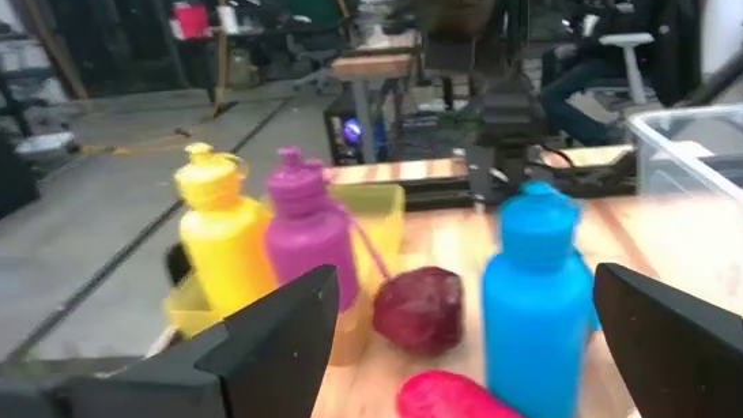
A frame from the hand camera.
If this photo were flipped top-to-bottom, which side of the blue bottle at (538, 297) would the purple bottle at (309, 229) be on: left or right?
Left

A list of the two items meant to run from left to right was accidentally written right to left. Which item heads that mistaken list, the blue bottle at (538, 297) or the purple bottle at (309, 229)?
The blue bottle

